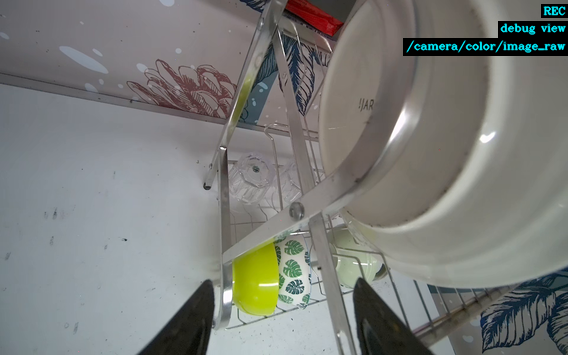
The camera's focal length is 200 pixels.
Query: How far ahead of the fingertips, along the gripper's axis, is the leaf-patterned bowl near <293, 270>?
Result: 137 mm
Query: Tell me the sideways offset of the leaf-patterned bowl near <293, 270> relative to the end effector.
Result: right: 18 mm
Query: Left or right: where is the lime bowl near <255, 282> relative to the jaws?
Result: left
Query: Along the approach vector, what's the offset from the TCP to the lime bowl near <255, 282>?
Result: 112 mm
